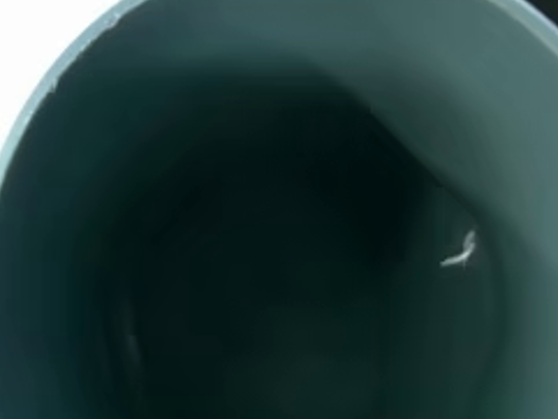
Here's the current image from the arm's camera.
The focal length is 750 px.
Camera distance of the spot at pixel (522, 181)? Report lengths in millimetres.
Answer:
About 101 mm.
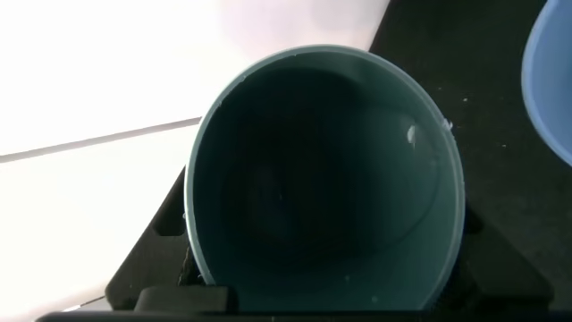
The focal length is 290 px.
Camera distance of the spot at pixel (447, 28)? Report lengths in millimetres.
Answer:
About 210 mm.
